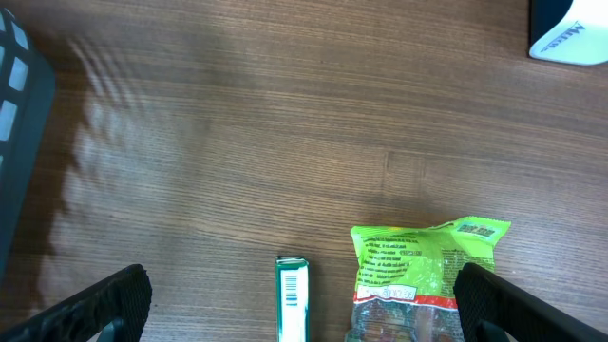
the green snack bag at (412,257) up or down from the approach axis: down
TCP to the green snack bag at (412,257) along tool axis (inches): 4.6
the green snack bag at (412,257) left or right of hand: right
